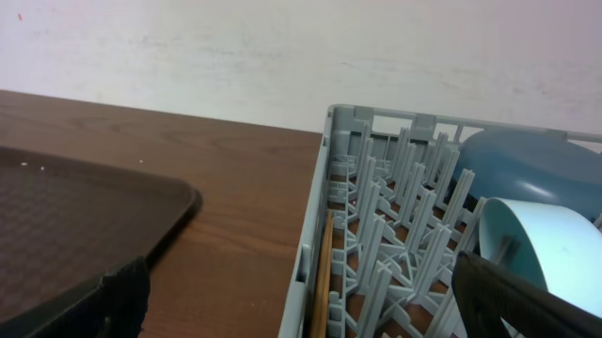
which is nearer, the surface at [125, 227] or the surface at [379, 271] The surface at [379, 271].
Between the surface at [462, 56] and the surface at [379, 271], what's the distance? 457 millimeters.
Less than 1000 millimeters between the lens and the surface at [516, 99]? Yep.
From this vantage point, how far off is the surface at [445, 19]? 490 millimeters.
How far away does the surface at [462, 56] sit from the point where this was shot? 509 millimeters.
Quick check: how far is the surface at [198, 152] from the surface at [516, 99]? 555 millimeters.
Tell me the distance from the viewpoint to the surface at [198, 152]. 511 millimeters.
